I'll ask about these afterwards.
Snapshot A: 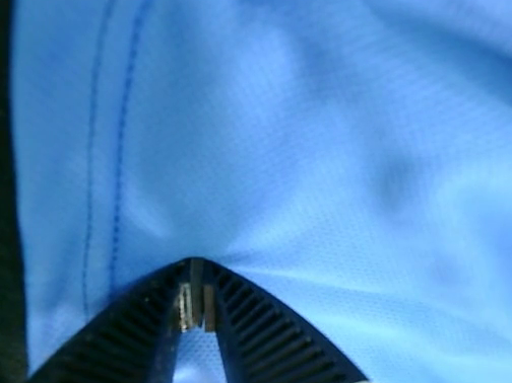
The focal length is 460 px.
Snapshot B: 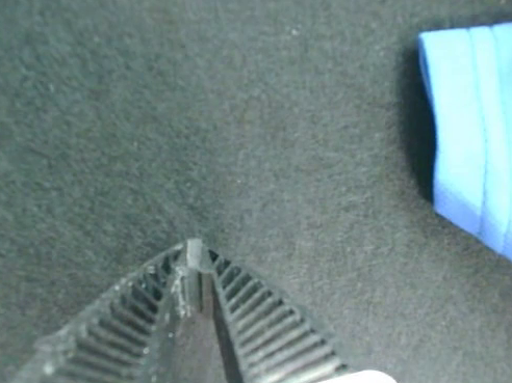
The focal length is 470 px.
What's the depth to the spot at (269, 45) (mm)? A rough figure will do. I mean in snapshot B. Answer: 159 mm.
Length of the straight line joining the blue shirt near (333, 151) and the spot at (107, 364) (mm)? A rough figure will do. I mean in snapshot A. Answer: 73 mm.
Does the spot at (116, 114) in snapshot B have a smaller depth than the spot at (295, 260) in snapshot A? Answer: No.
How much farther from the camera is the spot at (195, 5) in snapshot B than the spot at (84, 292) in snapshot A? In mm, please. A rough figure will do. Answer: 27 mm.
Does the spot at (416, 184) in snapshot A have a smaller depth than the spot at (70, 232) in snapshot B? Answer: Yes.
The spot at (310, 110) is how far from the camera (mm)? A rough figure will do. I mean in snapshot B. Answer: 162 mm.
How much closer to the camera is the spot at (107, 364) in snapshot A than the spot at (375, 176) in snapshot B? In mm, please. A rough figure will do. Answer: 78 mm.
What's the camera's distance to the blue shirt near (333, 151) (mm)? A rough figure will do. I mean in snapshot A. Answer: 119 mm.
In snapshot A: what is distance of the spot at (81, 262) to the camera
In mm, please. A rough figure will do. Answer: 125 mm.
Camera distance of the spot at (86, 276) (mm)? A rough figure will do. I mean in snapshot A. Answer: 127 mm.
